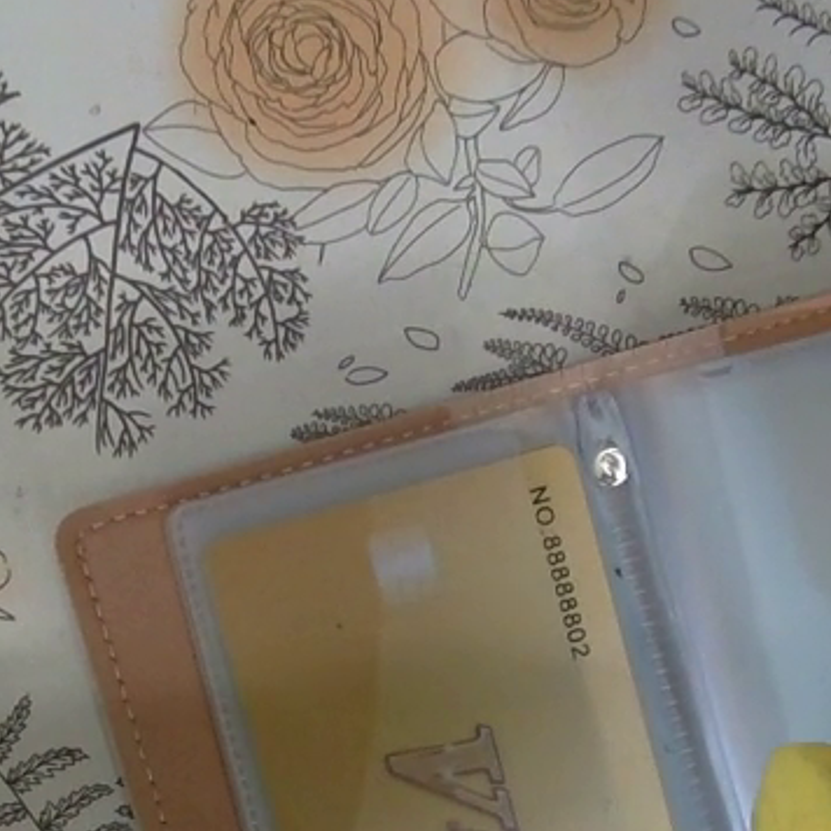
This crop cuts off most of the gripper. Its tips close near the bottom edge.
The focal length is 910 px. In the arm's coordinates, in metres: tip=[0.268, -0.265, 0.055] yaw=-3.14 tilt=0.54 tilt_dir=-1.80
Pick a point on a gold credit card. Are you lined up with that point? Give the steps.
Gold credit card: pixel (463, 724)
Spot straight below the gripper: (269, 737)
Gap right in the picture ≈ 0.027 m
Gap up in the picture ≈ 0.001 m
Picture right, in the arm's axes = (cos(yaw), sin(yaw)) = (cos(-3.14), sin(-3.14)) = (-1.000, -0.002)
Picture up, in the arm's axes = (-sin(yaw), cos(yaw)) = (0.002, -1.000)
Move = gap right · picture right + gap up · picture up = 0.027 · (-1.000, -0.002) + 0.001 · (0.002, -1.000) = (-0.027, -0.001) m
Goal = tip + move = (0.268, -0.265) + (-0.027, -0.001) = (0.241, -0.266) m
Distance to move = √((-0.027)² + (-0.001)²) = 0.027 m
Lined up (within 0.02 m)? 0.027 ≥ 0.02, so no
